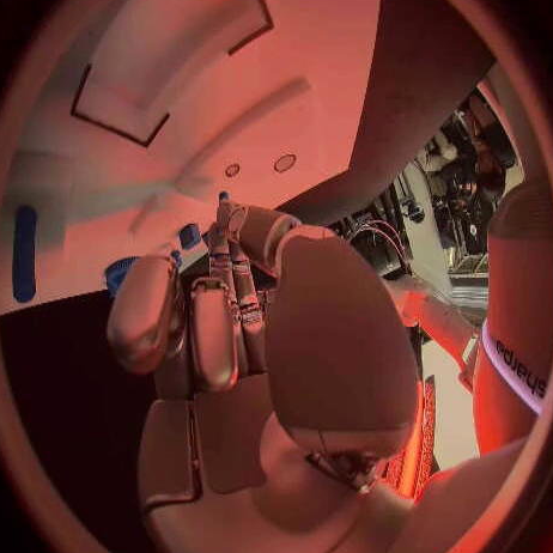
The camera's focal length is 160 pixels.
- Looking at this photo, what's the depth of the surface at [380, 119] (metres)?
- The depth is 0.12 metres.
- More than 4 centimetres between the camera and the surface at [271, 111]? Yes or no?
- Yes
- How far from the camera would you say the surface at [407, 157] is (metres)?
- About 0.22 metres from the camera.
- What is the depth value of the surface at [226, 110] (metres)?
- I'd say 0.07 metres.
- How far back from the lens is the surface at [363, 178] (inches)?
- Roughly 11 inches.
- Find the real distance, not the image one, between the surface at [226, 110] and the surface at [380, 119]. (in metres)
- That's roughly 0.16 metres.
